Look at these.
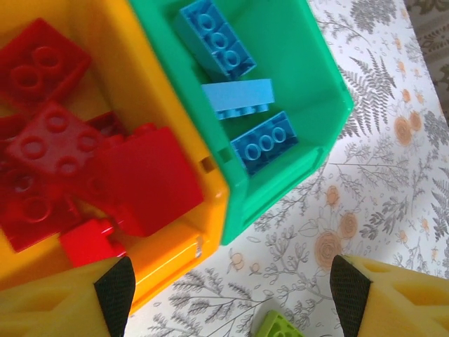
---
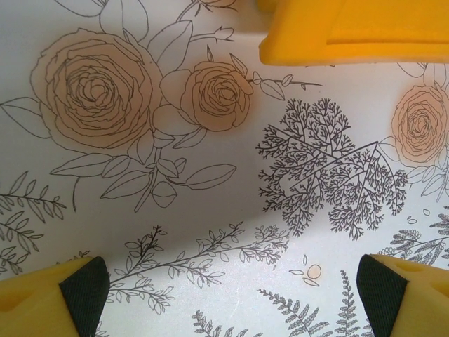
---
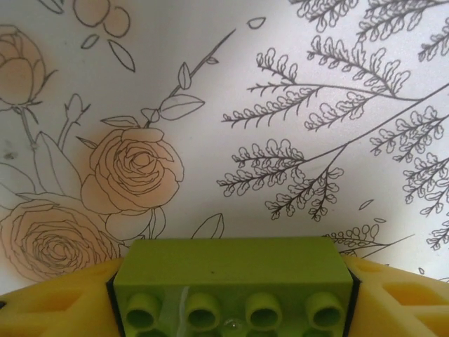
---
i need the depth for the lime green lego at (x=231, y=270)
approx. 7.3 cm
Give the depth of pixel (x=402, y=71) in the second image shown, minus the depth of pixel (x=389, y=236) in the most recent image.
4.2 cm
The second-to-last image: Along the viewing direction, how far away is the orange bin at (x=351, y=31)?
approx. 7.7 cm
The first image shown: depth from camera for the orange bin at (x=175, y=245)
approx. 15.4 cm
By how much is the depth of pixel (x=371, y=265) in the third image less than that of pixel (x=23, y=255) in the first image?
7.2 cm
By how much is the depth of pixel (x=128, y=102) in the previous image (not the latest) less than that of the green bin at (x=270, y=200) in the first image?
10.8 cm
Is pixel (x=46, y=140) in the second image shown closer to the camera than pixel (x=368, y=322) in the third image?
no
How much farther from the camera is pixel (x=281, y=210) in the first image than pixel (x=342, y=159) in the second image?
12.5 cm
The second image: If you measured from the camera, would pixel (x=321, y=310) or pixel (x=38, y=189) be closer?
pixel (x=38, y=189)
